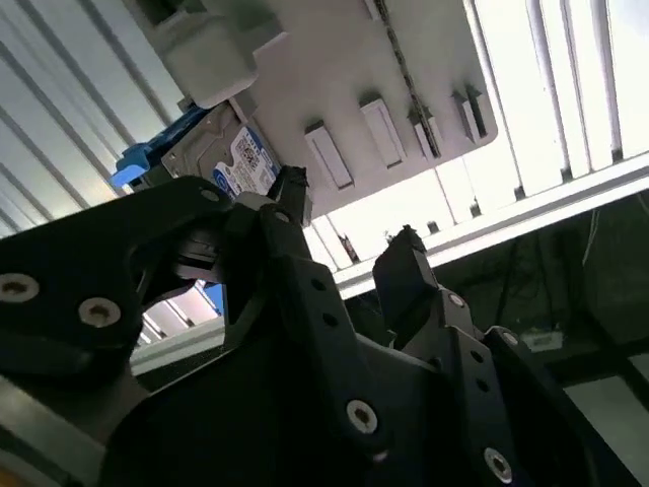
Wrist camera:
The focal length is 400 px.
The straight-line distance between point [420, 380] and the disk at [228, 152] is 19.6 centimetres.
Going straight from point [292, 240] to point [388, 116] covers 22.5 centimetres.
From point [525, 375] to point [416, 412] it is 4.3 centimetres.
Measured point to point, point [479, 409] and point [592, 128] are 32.8 centimetres apart.
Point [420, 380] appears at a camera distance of 8.5 centimetres.
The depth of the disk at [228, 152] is 24.4 centimetres.
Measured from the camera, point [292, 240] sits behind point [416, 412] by 2.6 centimetres.
